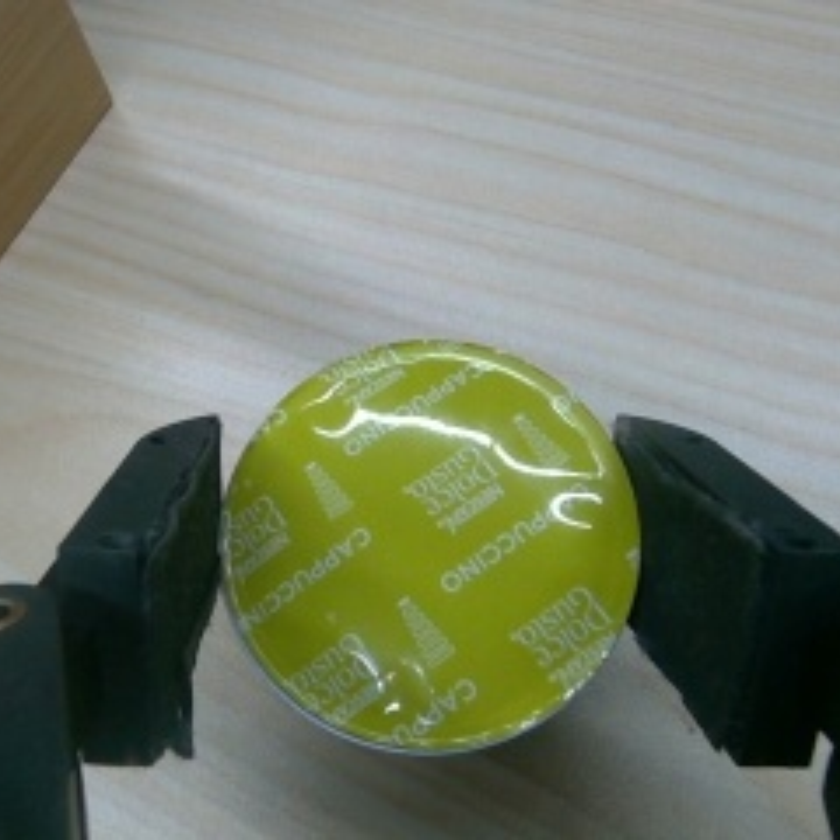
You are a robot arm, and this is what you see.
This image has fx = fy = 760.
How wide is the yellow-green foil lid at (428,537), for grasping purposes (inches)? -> about 1.8 inches
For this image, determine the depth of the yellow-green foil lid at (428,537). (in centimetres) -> about 8.2 centimetres
